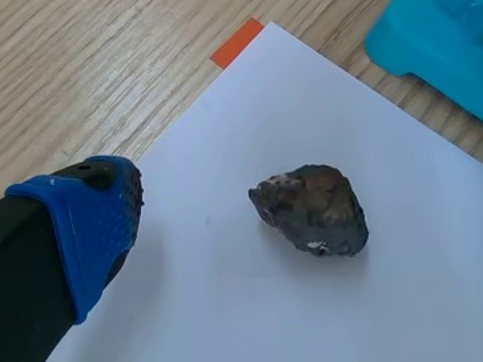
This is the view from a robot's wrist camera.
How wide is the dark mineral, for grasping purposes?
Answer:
roughly 2 centimetres
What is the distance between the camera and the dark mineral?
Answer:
roughly 11 centimetres
